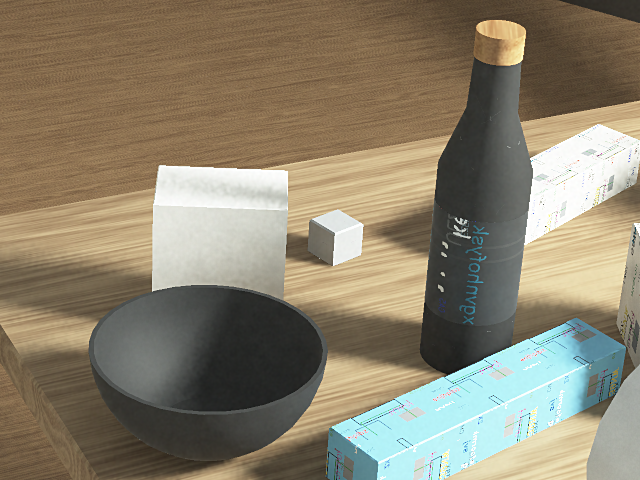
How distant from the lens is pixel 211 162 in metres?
3.356

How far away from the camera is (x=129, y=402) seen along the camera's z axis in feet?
3.356

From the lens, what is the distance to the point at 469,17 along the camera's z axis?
4.051 metres

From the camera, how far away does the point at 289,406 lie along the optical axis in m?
1.032

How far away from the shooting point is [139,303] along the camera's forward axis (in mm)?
1115

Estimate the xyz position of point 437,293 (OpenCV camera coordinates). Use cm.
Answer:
(7.5, 3.4, 114.8)

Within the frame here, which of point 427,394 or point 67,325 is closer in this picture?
point 427,394

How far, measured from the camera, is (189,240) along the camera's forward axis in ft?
3.810

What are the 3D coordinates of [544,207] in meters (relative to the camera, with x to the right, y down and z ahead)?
(0.165, -0.024, 1.324)

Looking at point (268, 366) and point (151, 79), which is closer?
point (268, 366)

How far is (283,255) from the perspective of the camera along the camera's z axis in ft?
3.831

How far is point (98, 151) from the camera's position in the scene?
337.0cm

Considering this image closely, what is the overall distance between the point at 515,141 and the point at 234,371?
227 mm

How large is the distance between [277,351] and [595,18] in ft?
10.133

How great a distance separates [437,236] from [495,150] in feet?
0.240

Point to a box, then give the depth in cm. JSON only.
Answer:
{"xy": [220, 228], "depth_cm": 115.7}

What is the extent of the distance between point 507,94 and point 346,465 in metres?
0.243
